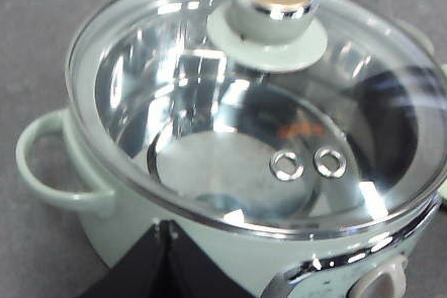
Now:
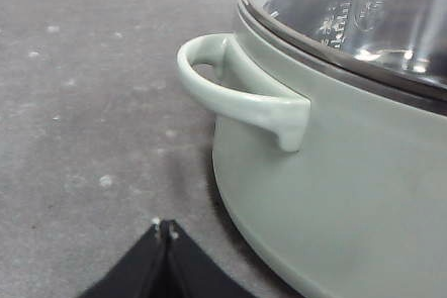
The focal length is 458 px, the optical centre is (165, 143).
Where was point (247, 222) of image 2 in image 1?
[94, 244]
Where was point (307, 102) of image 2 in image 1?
[113, 193]
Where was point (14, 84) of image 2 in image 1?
out of view
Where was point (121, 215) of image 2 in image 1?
[2, 231]
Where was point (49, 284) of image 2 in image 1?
out of view
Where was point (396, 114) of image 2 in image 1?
[161, 213]
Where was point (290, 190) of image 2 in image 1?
[114, 237]
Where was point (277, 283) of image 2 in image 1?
hidden
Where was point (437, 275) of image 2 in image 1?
hidden
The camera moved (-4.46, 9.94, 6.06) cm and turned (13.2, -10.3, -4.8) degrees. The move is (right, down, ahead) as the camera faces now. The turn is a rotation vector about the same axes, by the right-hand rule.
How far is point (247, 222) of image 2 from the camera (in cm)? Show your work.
Same point in image 1: (94, 244)
Lens distortion: small
Without the rotation = (94, 244) rotated by (-13.2, 10.3, 4.8) degrees = (161, 357)
Parallax in y = 357 - 222 = 135 px
Pixels from centre = 357 - 143 = 214 px
Depth = (focal length * move down - pixels from centre * move ahead) / parallax = (458 * 9.94 - 214 * 6.06) / 135 = (4552.52 - 1296.84) / 135 = 3255.68 / 135 = 24.1 cm
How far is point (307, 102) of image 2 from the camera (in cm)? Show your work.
Same point in image 1: (113, 193)
Lens distortion: small
Without the rotation = (113, 193) rotated by (-13.2, 10.3, 4.8) degrees = (187, 303)
Parallax in y = 303 - 102 = 201 px
Pixels from centre = 303 - 143 = 160 px
Depth = (focal length * move down - pixels from centre * move ahead) / parallax = (458 * 9.94 - 160 * 6.06) / 201 = (4552.52 - 969.6) / 201 = 3582.92 / 201 = 17.8 cm
